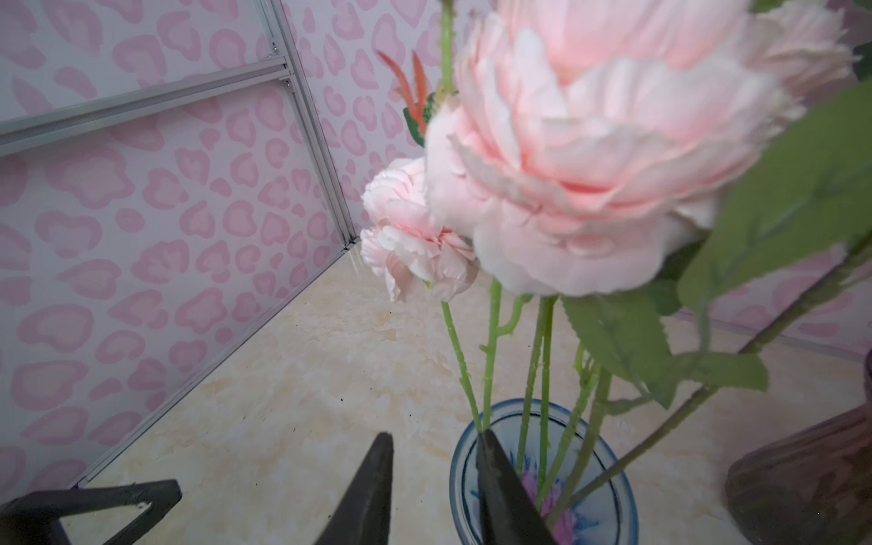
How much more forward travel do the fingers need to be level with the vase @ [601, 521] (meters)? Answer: Roughly 0.032 meters.
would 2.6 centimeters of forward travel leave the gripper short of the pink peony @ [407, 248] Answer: Yes.
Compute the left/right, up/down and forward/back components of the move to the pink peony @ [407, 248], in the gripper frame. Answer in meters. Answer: 0.009 meters left / 0.039 meters up / 0.057 meters forward.
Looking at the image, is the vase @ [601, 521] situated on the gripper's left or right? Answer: Right.
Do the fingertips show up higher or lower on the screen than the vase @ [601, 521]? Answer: Higher.
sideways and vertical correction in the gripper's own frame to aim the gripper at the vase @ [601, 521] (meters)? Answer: 0.096 meters right / 0.106 meters down.
